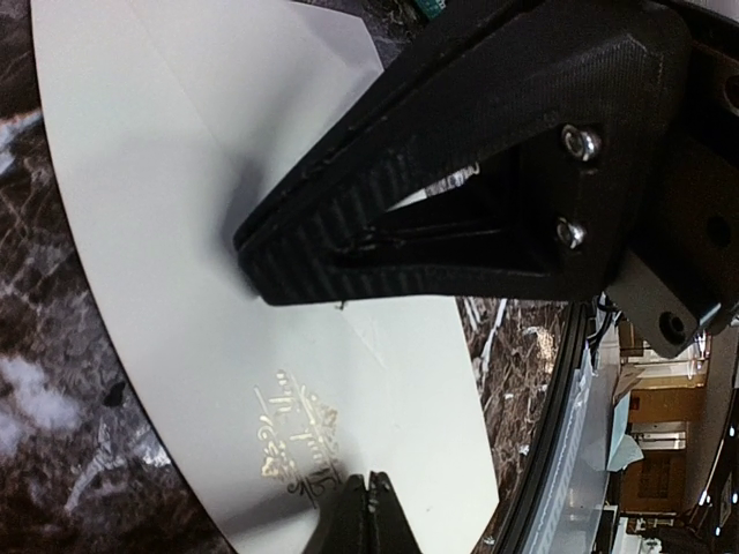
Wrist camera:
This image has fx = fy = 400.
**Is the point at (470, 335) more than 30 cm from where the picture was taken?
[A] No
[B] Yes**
A

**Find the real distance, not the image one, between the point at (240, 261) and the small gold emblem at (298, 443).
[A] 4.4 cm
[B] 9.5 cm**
A

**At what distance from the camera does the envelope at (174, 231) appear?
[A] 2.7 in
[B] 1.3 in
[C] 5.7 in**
A

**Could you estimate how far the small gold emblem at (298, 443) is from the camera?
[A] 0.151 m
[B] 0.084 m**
B

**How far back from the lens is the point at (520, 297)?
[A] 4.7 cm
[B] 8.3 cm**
B

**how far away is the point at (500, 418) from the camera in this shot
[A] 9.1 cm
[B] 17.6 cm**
B

